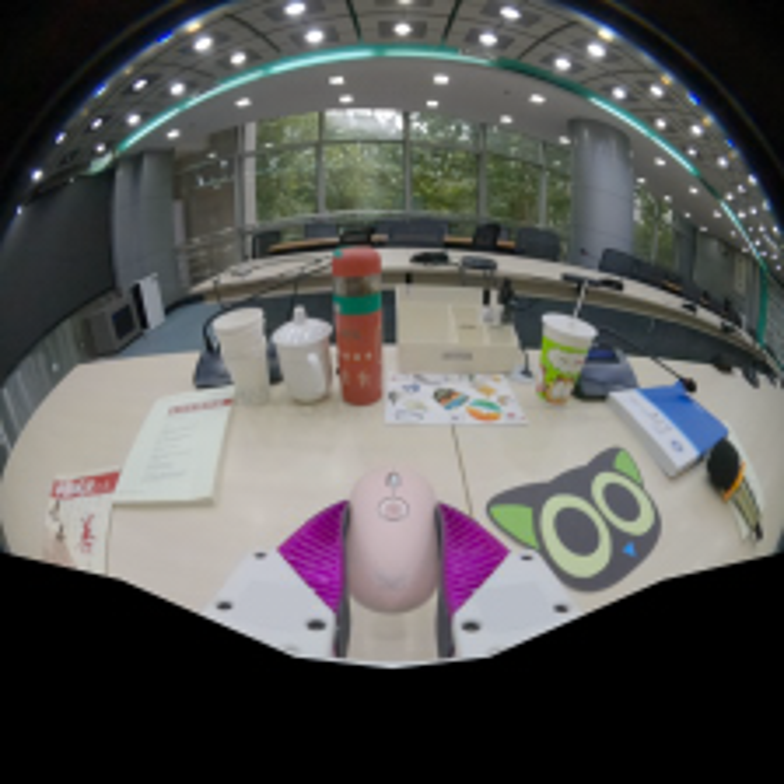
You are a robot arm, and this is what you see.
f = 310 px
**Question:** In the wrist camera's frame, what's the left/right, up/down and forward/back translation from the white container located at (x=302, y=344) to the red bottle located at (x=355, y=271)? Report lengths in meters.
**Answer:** 0.074 metres to the right, then 0.087 metres up, then 0.037 metres back

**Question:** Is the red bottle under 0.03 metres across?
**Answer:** No

